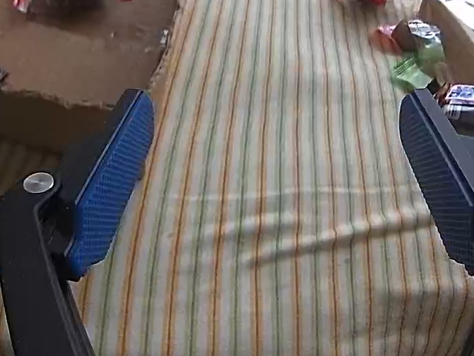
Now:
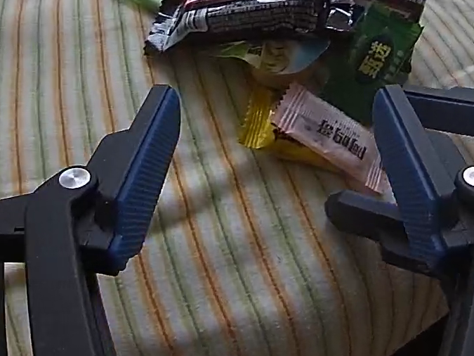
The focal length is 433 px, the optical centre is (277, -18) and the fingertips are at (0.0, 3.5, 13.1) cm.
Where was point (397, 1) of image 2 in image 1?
out of view
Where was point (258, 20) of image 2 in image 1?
out of view
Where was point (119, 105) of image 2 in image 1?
[397, 154]
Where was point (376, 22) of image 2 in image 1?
out of view
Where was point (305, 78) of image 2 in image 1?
out of view
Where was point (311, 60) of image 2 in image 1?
out of view
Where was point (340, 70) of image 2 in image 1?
out of view
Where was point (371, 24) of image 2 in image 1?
out of view
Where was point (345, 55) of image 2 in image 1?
out of view
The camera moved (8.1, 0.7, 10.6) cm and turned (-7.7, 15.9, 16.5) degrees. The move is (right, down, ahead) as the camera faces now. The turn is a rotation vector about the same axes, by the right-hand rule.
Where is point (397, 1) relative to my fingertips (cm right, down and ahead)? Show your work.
Match in image 1: out of view, so can't triangulate
Depth by eye ≈ 18.1 cm
Right of the camera ≈ 5.2 cm
Down from the camera ≈ 0.8 cm
Offset = (right, down, depth) − fingertips = (5.2, 0.8, 18.1) − (0.0, 3.5, 13.1) = (5.2, -2.7, 5.0) cm
Between the fingers? no
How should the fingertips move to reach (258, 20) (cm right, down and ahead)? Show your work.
Match in image 1: out of view, so can't triangulate
Depth by eye ≈ 15.9 cm
Right of the camera = (x − centre x) × depth / focal length = (258 − 277) × 15.9 / 433 = -0.7 cm
Down from the camera = (y − centre y) × depth / focal length = (20 − (-18)) × 15.9 / 433 = 1.4 cm
Offset = (right, down, depth) − fingertips = (-0.7, 1.4, 15.9) − (0.0, 3.5, 13.1) = (-0.7, -2.1, 2.8) cm
Between the fingers? no
